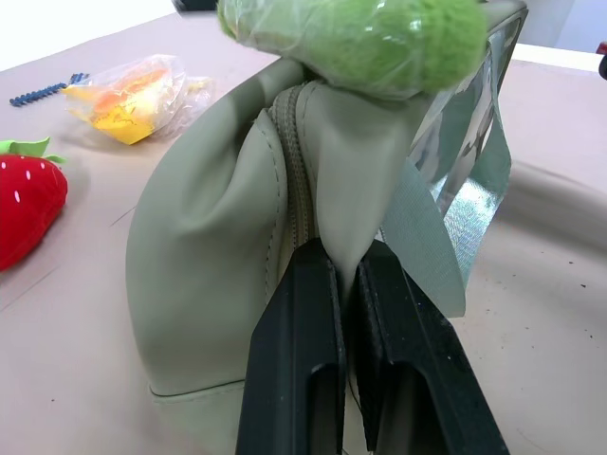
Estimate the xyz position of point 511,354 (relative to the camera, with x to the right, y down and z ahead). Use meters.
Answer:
(0.112, 0.068, 0.201)

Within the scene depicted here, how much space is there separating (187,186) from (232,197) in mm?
13

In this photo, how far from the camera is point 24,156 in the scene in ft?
0.873

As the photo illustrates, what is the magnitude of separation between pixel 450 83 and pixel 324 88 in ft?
0.086

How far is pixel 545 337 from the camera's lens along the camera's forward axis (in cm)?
20.8

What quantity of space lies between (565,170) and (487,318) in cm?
19.9

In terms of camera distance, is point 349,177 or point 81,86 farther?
point 81,86

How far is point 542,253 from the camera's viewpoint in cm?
25.4

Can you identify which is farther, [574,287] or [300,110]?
[574,287]

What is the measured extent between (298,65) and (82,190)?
11.41 inches

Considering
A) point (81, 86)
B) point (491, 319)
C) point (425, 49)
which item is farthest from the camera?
point (81, 86)

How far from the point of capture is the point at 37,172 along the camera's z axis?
0.261m

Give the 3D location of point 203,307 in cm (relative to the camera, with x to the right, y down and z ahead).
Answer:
(-2.6, 2.1, 9.8)

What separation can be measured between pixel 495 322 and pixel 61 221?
313 millimetres

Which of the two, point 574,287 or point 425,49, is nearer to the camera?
point 425,49

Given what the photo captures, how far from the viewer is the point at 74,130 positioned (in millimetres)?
391

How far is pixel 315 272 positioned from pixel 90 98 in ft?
1.186

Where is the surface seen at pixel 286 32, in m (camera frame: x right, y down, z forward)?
(-0.003, -0.038, 0.072)

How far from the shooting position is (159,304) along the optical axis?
9.7cm

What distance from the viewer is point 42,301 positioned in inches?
9.07

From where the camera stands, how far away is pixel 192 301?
9.7 centimetres

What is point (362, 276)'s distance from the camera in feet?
0.231

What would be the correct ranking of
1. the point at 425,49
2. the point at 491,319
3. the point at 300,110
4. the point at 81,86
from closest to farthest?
1. the point at 425,49
2. the point at 300,110
3. the point at 491,319
4. the point at 81,86
